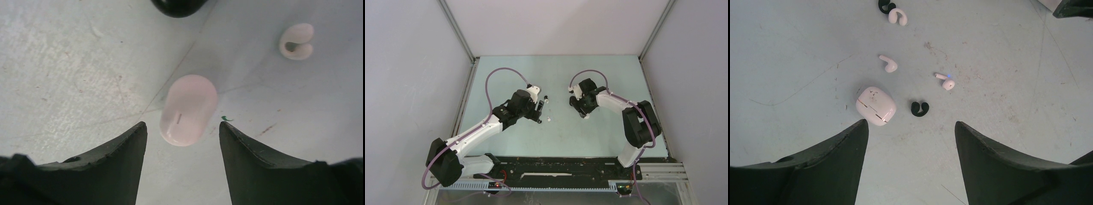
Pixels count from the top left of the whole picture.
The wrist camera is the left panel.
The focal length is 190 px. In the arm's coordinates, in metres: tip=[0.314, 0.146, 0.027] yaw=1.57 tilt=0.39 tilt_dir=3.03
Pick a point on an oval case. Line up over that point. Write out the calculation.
Oval case: at (188, 106)
Spot straight below the gripper: (182, 125)
Gap right in the image ≈ 0.005 m
Gap up in the image ≈ 0.022 m
Image right, in the arm's axes = (cos(yaw), sin(yaw)) = (cos(1.57), sin(1.57)) = (0.001, 1.000)
Image up, in the arm's axes = (-sin(yaw), cos(yaw)) = (-1.000, 0.001)
Move = gap right × image right + gap up × image up = 0.005 × (0.001, 1.000) + 0.022 × (-1.000, 0.001) = (-0.022, 0.005) m
New position = tip + move = (0.314, 0.146) + (-0.022, 0.005) = (0.292, 0.151) m
Length of the move = √((-0.022)² + 0.005²) = 0.023 m
Lined up before the move (within 0.02 m)? 0.023 ≥ 0.02, so no
